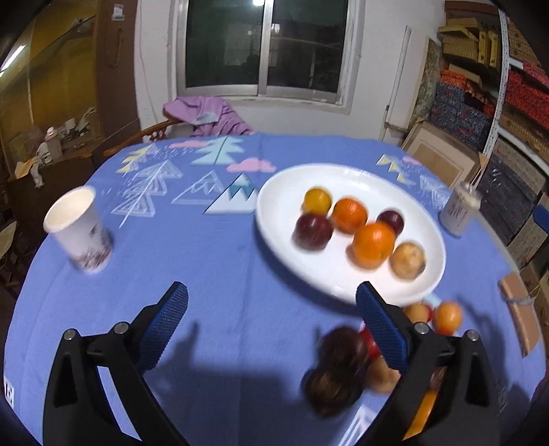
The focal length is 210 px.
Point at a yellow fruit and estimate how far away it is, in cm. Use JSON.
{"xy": [316, 200], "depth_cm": 25.3}
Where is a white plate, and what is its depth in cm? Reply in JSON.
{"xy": [281, 206], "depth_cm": 27.6}
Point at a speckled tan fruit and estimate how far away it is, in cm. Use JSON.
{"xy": [408, 260], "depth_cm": 19.0}
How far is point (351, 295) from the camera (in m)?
0.156
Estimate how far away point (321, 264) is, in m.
0.216
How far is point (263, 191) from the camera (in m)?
0.258
